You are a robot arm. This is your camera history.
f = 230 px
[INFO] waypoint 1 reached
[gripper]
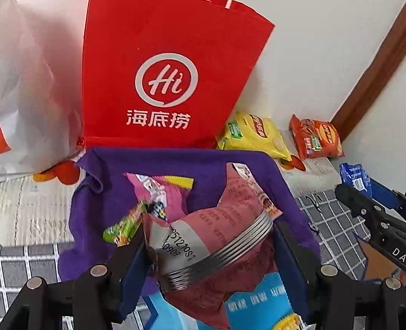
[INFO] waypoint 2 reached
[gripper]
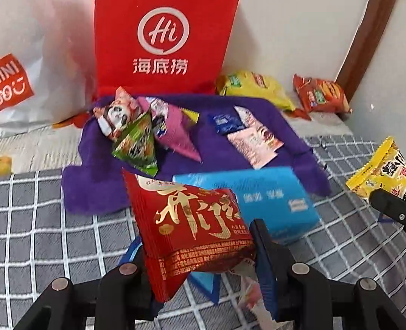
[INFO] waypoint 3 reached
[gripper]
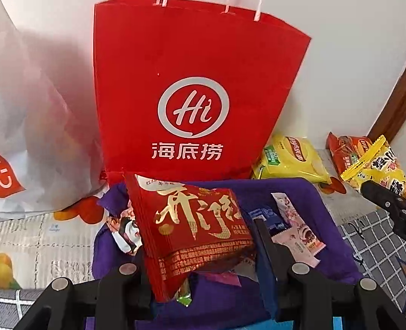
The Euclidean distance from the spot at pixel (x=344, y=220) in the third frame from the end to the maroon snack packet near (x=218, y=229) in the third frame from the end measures 46.3 centimeters.
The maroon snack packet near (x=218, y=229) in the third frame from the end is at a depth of 9.9 centimeters.
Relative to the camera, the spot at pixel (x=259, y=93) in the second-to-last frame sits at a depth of 47.5 centimeters.
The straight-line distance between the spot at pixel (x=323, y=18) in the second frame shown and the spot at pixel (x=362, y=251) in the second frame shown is 55.6 centimeters.
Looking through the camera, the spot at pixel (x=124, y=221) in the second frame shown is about 25.6 centimeters away.
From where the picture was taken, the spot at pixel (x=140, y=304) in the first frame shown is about 23.2 centimeters away.
